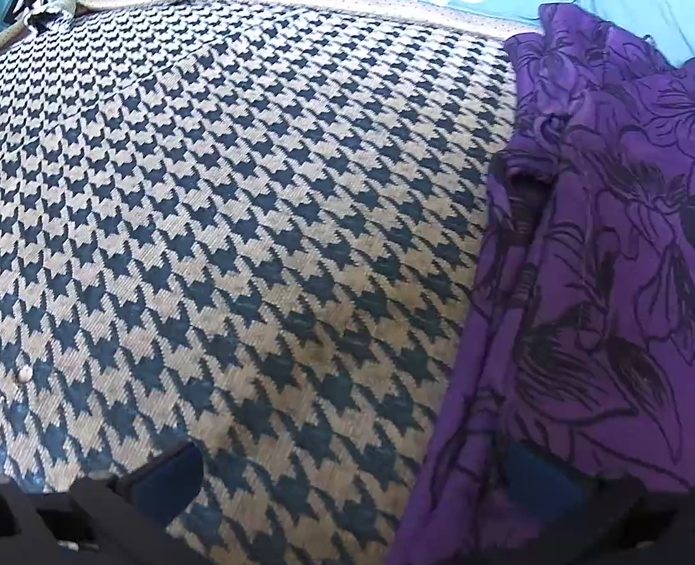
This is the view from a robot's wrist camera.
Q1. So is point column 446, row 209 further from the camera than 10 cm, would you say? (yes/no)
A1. Yes

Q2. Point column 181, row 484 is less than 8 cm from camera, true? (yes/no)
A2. No

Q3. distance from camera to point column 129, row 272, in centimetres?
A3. 21.0 cm

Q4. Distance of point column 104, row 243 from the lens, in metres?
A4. 0.222 m

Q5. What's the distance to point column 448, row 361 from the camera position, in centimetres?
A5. 18.8 cm

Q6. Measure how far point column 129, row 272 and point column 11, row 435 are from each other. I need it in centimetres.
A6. 9.5 cm

